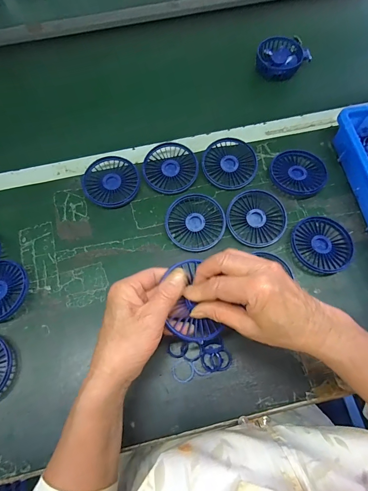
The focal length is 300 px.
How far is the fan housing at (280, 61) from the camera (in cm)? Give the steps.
Opposite edges: (256, 58), (312, 58)
Real size ≈ 11.2 cm
Size in the image = 312 - 256 = 56 px
Distance = focal length * real size / size in the image = 300 * 11.2 / 56 = 60.0 cm
